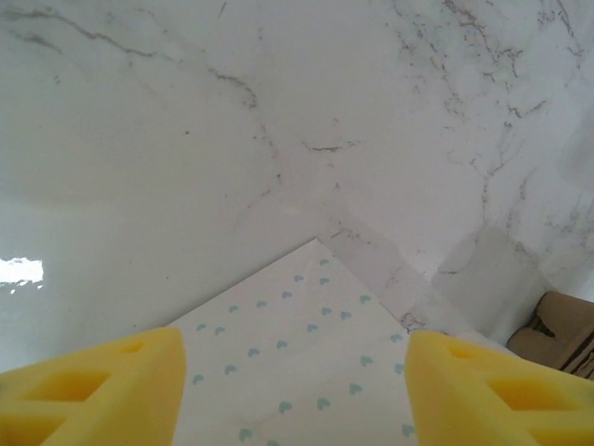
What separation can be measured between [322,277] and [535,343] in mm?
238

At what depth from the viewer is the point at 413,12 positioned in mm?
135

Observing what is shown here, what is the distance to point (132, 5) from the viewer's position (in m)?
0.095

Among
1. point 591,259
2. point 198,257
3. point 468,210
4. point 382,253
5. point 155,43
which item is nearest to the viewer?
point 155,43

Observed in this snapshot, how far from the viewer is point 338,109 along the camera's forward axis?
0.453 ft

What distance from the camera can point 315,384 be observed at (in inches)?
5.60

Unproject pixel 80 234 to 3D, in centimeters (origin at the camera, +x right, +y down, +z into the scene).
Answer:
(-6.4, 0.3, 11.3)

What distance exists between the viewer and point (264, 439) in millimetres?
133

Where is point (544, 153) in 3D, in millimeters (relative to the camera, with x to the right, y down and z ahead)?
(138, -39, 219)

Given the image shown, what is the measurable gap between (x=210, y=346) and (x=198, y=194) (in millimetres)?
58

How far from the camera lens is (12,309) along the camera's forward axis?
0.372ft

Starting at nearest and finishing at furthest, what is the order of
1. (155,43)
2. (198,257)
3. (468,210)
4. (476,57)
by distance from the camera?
(155,43), (198,257), (476,57), (468,210)

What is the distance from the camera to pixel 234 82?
11.6 cm

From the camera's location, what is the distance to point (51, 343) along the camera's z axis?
12.5cm

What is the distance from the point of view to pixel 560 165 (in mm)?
234

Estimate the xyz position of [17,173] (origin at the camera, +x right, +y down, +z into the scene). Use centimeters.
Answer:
(-7.1, -1.3, 9.9)

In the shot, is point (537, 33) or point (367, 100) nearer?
point (367, 100)

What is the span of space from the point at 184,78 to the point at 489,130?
0.473 ft

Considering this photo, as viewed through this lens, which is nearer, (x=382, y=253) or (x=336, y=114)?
(x=336, y=114)

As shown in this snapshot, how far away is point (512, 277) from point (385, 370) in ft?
0.582

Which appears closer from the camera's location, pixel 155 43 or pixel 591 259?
pixel 155 43

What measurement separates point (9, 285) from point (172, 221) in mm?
49

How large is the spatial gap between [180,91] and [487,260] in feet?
0.695
